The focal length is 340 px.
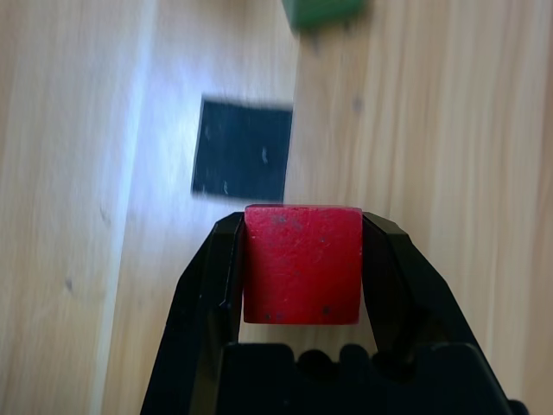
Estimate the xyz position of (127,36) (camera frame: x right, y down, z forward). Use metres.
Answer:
(-0.078, -0.091, 0.181)

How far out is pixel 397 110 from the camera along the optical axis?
17.7 cm

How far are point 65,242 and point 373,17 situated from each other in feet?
0.66

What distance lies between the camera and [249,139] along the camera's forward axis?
7.00 inches

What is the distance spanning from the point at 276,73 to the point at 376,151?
66 mm

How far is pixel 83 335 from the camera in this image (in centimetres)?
16.9

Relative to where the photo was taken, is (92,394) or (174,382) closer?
(174,382)

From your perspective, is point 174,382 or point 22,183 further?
point 22,183

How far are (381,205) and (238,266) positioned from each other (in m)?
0.10

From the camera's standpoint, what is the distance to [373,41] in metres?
0.18

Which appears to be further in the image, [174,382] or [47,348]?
[47,348]

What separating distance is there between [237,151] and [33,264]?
0.12m

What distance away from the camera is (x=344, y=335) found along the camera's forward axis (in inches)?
6.51

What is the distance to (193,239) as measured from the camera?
17.6cm

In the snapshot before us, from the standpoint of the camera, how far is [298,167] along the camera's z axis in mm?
176

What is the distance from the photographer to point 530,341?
16.7 centimetres

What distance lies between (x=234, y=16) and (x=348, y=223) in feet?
0.44

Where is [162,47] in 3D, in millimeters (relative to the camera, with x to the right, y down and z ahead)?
(-59, -85, 181)

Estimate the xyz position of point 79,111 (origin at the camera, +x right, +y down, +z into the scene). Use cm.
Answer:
(-10.2, -5.0, 17.9)

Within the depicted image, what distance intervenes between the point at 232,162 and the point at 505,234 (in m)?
0.14

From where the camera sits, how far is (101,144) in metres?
0.18
